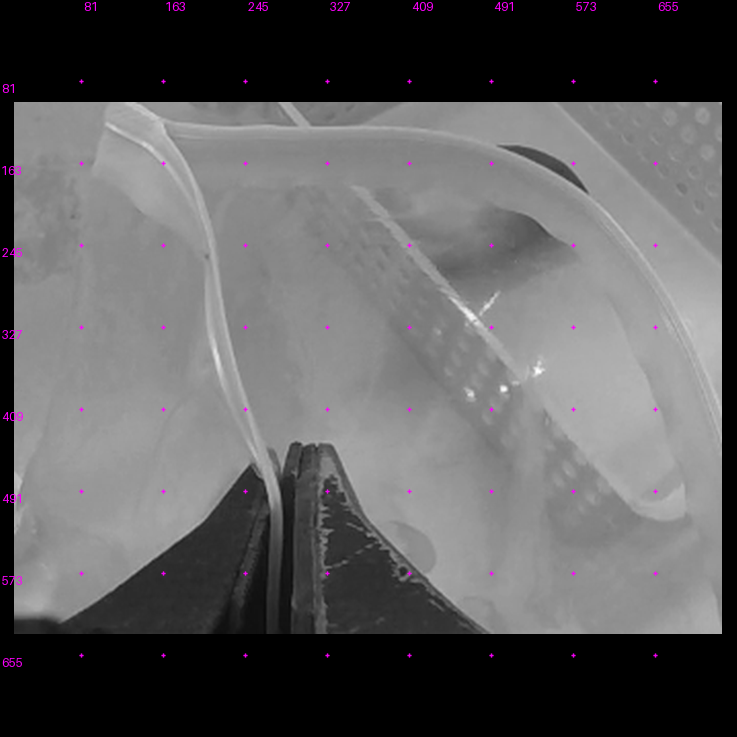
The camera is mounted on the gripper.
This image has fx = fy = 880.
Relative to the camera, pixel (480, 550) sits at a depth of 16.8 inches.
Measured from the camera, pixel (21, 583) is 15.1 inches away.
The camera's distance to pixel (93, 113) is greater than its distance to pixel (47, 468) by 3.9 inches.
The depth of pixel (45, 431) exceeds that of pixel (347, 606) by 12.8 inches.
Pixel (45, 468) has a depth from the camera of 16.0 inches.
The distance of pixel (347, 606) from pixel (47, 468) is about 14.0 inches.
